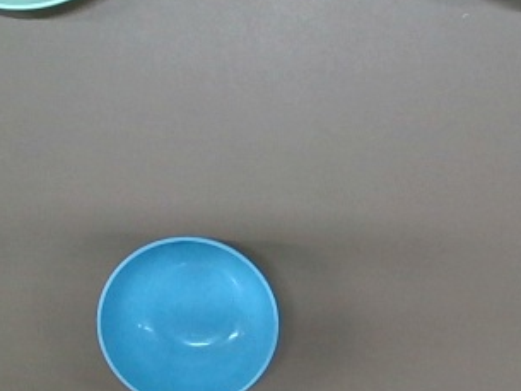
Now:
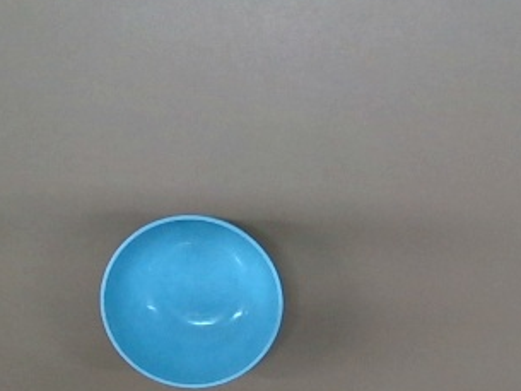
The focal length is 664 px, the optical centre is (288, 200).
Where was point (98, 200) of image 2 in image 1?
[95, 221]
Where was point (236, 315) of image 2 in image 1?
[232, 335]
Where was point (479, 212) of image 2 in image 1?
[473, 233]
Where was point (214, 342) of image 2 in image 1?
[210, 363]
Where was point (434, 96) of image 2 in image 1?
[428, 118]
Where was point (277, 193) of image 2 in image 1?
[273, 215]
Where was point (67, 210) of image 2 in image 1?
[64, 232]
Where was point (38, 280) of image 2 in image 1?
[35, 301]
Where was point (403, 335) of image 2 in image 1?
[399, 355]
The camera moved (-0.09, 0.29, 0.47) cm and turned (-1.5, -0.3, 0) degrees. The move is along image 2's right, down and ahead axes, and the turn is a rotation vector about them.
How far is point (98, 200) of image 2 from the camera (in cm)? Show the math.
In image 1: (95, 221)
Lens distortion: small
Without the rotation = (95, 221) rotated by (1.5, 0.3, 0) degrees = (99, 204)
Shift in y = 204 - 200 = 4 px, too small to triangulate
Estimated depth ≈ 52.7 cm
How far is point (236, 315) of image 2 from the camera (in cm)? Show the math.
In image 1: (232, 335)
Lens distortion: small
Without the rotation = (232, 335) rotated by (1.5, 0.3, 0) degrees = (236, 317)
Shift in y = 317 - 315 = 2 px, too small to triangulate
Estimated depth ≈ 53.0 cm
